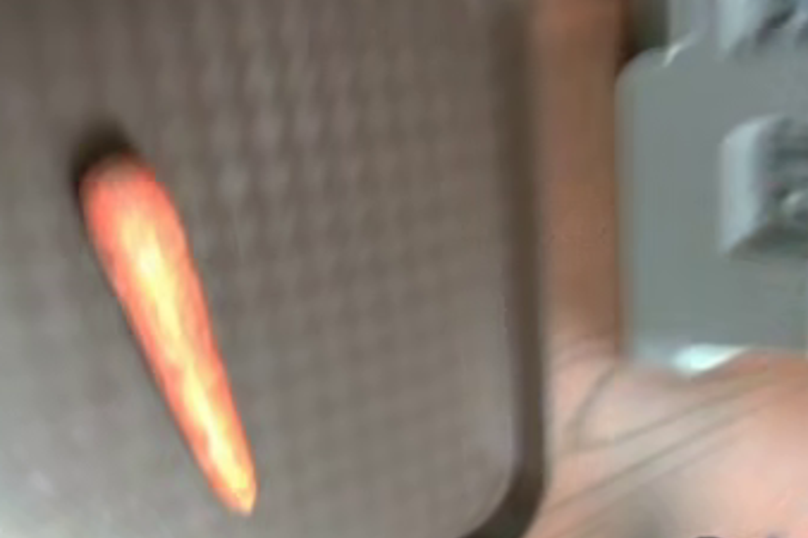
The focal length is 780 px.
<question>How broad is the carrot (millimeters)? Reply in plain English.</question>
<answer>Somewhere near 24 millimeters.</answer>
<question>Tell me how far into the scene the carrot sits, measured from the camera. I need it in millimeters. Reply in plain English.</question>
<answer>236 millimeters from the camera.</answer>
